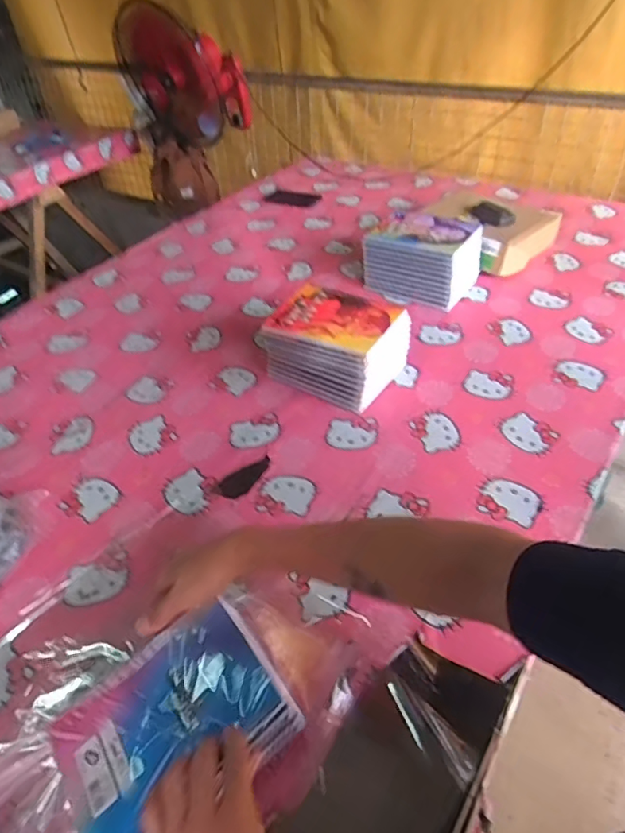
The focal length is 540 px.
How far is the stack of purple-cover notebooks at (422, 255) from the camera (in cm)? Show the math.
Endpoints: (362, 262), (480, 262)
Physical span ≈ 24.8 cm
Span in the image = 480 - 362 = 118 px
Distance from the camera = focal length × physical span / span in the image = 540 × 24.8 / 118 = 113.5 cm
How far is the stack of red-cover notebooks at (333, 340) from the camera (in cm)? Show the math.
Endpoints: (270, 315), (402, 370)
Physical span ≈ 24.6 cm
Span in the image = √((402 - 270)² + (370 - 315)²) = 143 px
Distance from the camera = focal length × physical span / span in the image = 540 × 24.6 / 143 = 92.9 cm
